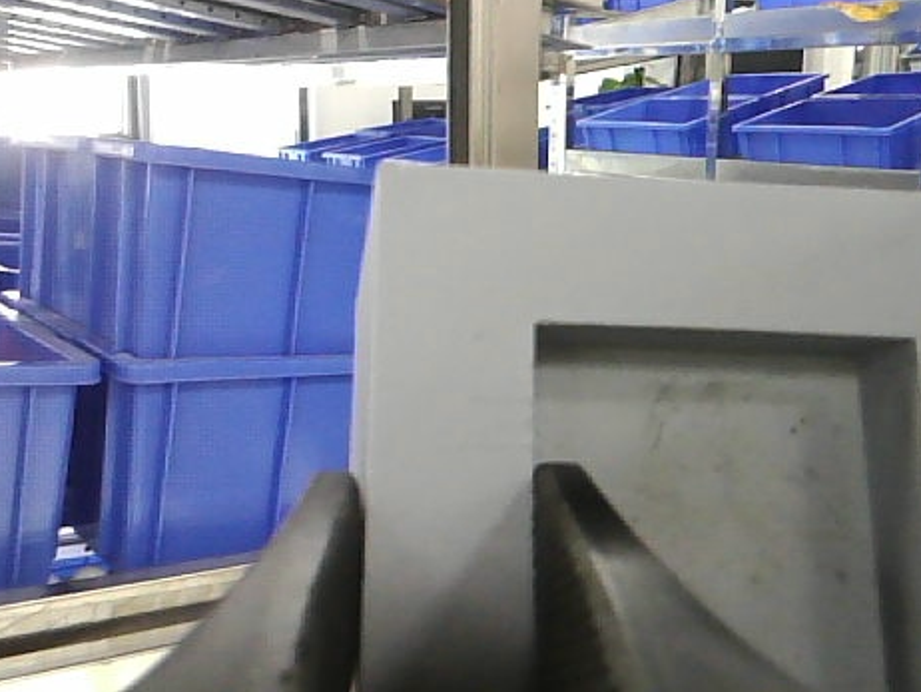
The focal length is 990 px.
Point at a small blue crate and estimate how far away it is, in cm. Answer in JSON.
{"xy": [174, 250], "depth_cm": 74.4}
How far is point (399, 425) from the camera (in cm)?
12.0
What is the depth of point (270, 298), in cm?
79.3
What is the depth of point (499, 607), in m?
0.117
